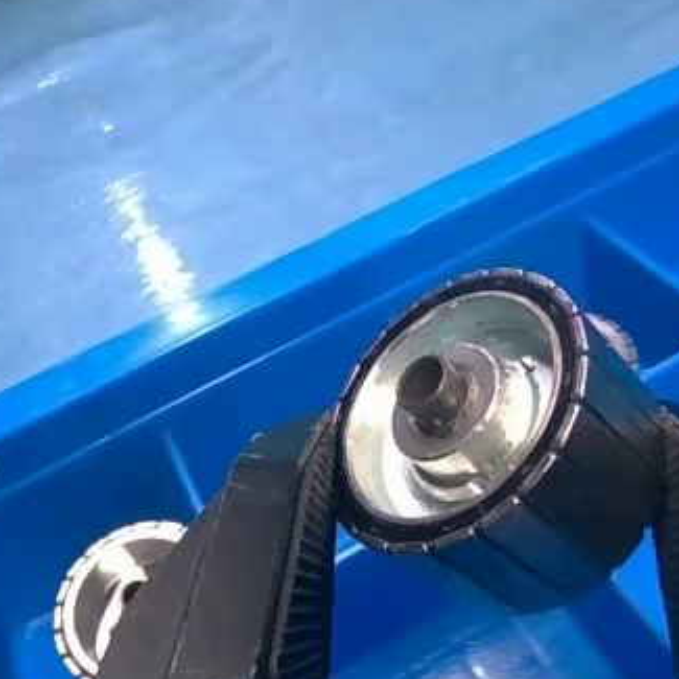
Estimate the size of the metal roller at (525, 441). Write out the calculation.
Real span: about 3.9 cm
Edges: (357, 370), (663, 499)
Apparent span = sqrt((663 - 357)^2 + (499 - 370)^2) = 332 px
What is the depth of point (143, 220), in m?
0.31
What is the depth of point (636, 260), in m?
0.18
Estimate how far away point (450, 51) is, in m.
0.36
